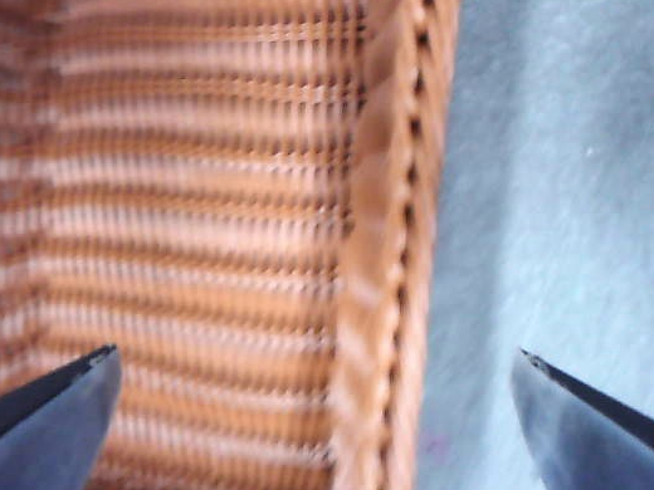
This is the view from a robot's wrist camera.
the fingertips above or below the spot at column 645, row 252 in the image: below
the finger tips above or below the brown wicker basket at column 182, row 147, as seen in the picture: below
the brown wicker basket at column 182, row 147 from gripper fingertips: 0.126 m
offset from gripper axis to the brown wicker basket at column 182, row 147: 0.057 m left, 0.030 m up
